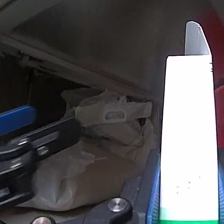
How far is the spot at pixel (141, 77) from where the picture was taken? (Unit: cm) 56.8 centimetres.
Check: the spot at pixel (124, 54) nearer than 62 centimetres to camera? Yes.
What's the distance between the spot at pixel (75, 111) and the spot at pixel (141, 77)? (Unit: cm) 21.4 centimetres.
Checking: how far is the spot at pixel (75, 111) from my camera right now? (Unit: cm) 67.6 centimetres.
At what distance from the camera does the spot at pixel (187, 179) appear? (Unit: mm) 99 millimetres.
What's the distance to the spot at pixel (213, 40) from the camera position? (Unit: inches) 13.3 inches.
